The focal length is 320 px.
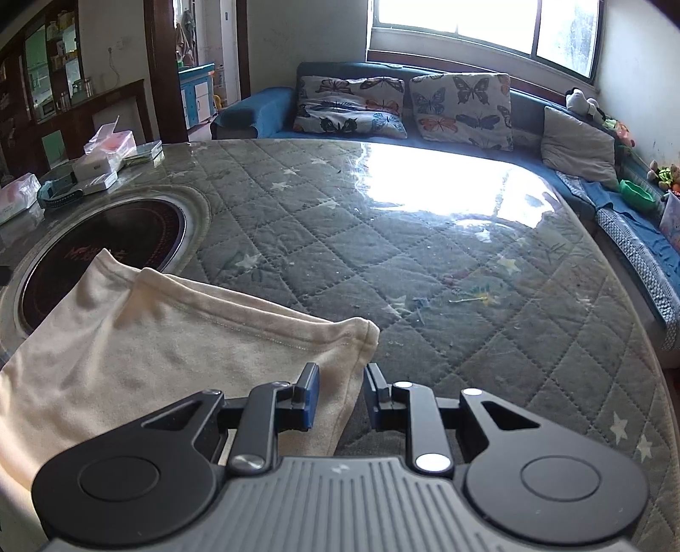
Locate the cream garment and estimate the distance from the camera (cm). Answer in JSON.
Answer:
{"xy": [170, 340], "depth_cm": 19.4}

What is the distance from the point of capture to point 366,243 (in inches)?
11.08

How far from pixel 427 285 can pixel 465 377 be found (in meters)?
0.084

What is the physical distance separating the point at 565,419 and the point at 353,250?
217 mm

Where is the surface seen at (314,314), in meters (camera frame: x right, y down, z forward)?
(-0.018, 0.014, 0.221)

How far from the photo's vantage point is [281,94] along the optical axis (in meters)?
1.463

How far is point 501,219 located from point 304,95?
167.4 centimetres

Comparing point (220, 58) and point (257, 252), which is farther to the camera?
point (220, 58)

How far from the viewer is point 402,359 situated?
196 millimetres

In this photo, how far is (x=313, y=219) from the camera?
0.309 meters

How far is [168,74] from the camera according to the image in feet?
5.775

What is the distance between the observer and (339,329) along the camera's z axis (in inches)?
7.89

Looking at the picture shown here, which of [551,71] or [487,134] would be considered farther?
[551,71]

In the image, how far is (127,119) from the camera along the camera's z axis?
1.862m

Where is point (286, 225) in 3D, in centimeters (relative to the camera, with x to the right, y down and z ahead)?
(-5.3, -6.8, 30.0)

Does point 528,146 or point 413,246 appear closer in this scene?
point 413,246

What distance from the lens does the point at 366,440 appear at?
0.511 feet

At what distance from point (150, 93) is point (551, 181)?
2826mm
